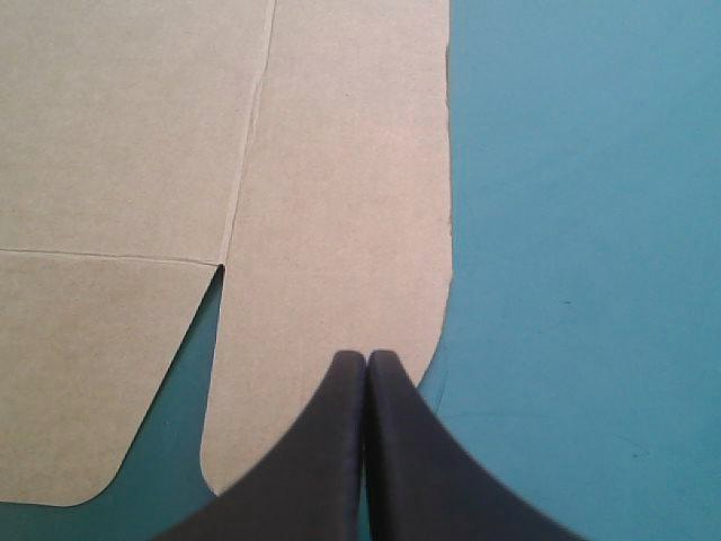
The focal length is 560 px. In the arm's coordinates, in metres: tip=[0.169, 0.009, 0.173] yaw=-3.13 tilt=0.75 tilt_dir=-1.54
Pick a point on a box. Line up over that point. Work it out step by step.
Box: pixel (339, 169)
Spot straight below the gripper: (362, 424)
Error right in the picture ≈ -0.013 m
Error up in the picture ≈ 0.112 m
Picture right, in the arm's axes = (cos(yaw), sin(yaw)) = (cos(-3.13), sin(-3.13)) = (-1.000, -0.012)
Picture up, in the arm's axes = (-sin(yaw), cos(yaw)) = (0.012, -1.000)
Move = error right × picture right + error up × picture up = -0.013 × (-1.000, -0.012) + 0.112 × (0.012, -1.000) = (0.014, -0.112) m
Goal = tip + move = (0.169, 0.009) + (0.014, -0.112) = (0.183, -0.103) m
Distance to move = √(0.014² + (-0.112)²) = 0.113 m
Lined up to begin with (within 0.02 m)? 0.113 ≥ 0.02, so no
